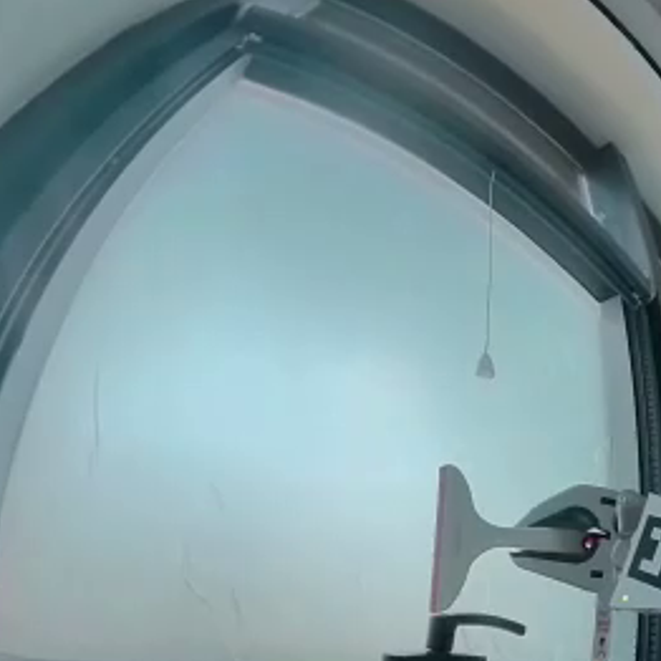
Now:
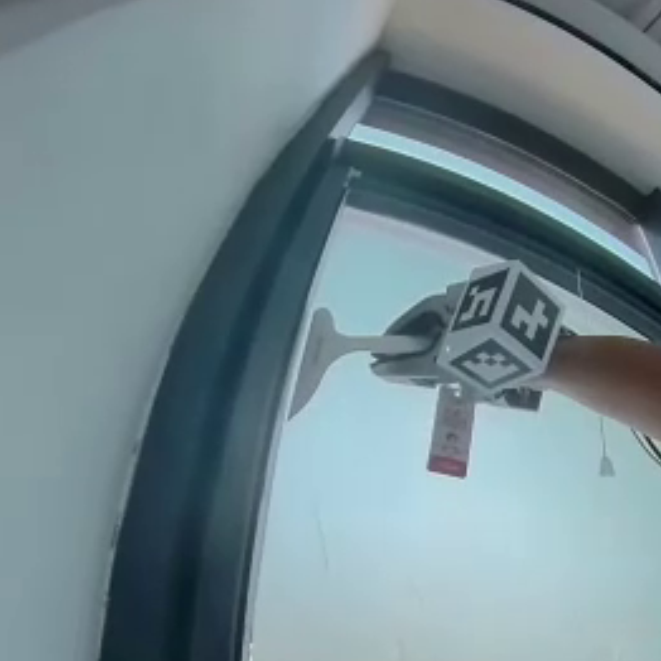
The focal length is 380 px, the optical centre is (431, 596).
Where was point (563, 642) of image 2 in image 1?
[411, 576]
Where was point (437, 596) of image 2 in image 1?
[245, 502]
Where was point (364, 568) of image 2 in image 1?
[147, 459]
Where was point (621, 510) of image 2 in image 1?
[507, 433]
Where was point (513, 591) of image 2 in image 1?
[353, 506]
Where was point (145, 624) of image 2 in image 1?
out of view
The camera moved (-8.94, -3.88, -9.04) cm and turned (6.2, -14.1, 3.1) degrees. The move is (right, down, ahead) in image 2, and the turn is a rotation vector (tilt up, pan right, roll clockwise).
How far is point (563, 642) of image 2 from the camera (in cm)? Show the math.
Match in image 1: (411, 576)
Lens distortion: small
Corrected for the turn = (411, 576) rotated by (-6.2, 14.1, -3.1) degrees = (506, 616)
Disparity in x = 506 − 563 = -57 px
Pixels from centre = 506 − 431 = 75 px
Depth = (focal length × move right − pixels from centre × move ahead) ÷ disparity = (380 × (-8.94) − 75 × (-9.04)) ÷ (-57) = (-3397.2 − (-678)) ÷ (-57) = -2719.2 ÷ (-57) = 47.7 cm
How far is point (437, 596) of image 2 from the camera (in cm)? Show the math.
Match in image 1: (245, 502)
Lens distortion: too large to triangulate
Depth ≈ 42.5 cm
